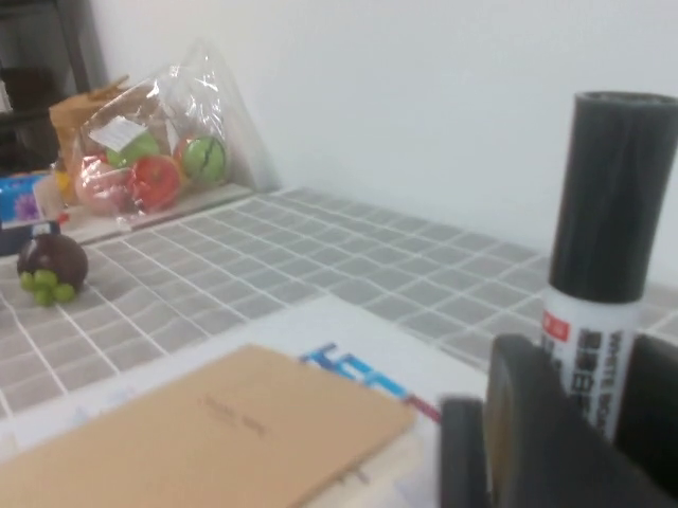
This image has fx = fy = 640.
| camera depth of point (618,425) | 0.110 metres |
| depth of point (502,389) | 0.104 metres |
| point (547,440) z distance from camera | 0.076 metres |
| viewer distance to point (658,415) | 0.101 metres |
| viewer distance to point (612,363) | 0.104 metres |
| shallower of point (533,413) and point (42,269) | point (533,413) |
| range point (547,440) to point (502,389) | 0.028 metres |
